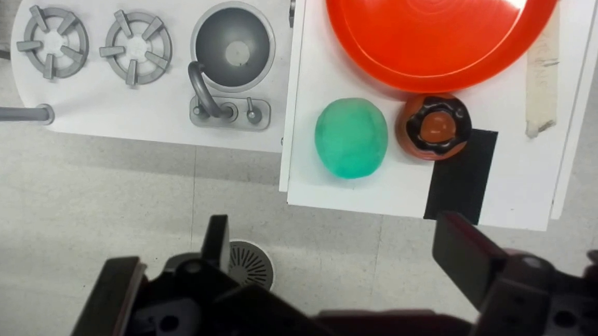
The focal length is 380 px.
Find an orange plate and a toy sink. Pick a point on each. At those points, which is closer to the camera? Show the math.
Orange plate: pixel (432, 47), depth: about 33.1 cm
Toy sink: pixel (234, 43), depth: about 74.6 cm
Comparison: 33.1 < 74.6
Answer: orange plate
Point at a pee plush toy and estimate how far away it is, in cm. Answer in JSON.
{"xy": [351, 137], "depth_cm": 30.4}
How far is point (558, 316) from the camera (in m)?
0.11
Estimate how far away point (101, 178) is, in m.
1.26
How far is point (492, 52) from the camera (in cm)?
32.2
